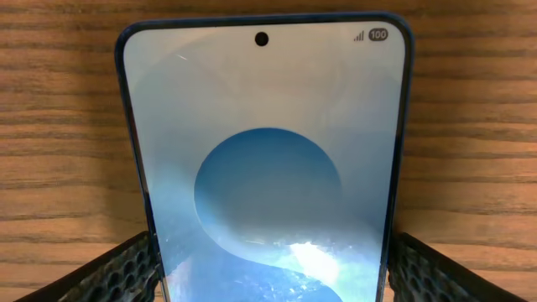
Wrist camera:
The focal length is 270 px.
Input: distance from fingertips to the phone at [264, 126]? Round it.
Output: 5 cm
